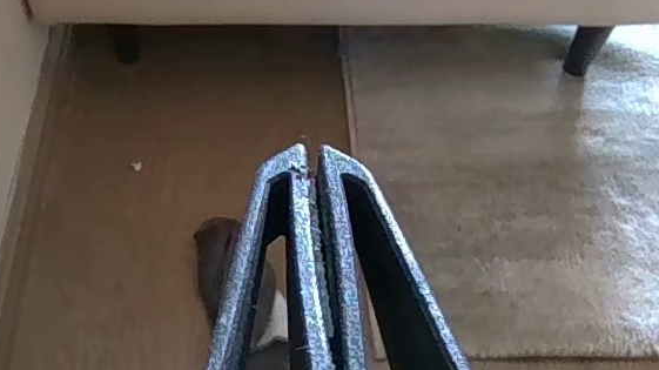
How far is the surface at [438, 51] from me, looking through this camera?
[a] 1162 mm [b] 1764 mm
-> [a] 1162 mm
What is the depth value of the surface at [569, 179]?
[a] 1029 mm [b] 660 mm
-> [a] 1029 mm
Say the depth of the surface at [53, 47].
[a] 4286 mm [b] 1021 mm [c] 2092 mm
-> [b] 1021 mm
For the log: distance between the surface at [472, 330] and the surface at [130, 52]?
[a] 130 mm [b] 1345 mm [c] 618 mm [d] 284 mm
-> [c] 618 mm
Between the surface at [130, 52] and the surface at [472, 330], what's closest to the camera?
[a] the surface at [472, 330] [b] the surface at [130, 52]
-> [a] the surface at [472, 330]
